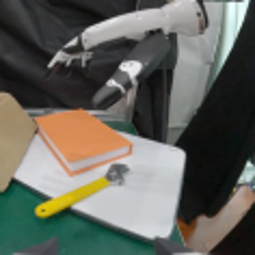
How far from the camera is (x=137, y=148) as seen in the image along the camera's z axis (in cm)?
47.4

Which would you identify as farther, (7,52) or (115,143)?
(7,52)

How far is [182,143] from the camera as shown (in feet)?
3.561

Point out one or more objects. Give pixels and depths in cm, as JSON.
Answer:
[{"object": "orange book", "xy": [81, 139], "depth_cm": 41.3}, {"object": "yellow-handled wrench", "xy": [81, 191], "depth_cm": 29.8}, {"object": "white board", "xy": [135, 187], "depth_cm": 34.7}]

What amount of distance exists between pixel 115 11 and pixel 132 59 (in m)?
0.505

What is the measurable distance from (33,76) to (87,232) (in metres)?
0.488

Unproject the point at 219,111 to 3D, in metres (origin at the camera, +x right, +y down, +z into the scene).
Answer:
(0.484, -0.095, 0.908)

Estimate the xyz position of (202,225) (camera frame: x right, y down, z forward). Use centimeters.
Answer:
(55.4, 67.0, 113.3)

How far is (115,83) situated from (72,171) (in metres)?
0.246

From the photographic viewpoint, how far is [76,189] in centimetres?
30.2

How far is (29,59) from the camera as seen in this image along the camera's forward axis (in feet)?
1.664

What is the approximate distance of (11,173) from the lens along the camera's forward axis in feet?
1.033

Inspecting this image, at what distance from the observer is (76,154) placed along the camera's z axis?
358mm

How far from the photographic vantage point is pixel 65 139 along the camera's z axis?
0.403m

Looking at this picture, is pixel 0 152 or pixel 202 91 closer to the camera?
pixel 0 152

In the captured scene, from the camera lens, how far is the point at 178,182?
37.7 centimetres

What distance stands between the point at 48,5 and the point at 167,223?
700 mm

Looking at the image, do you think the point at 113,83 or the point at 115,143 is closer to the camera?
the point at 113,83
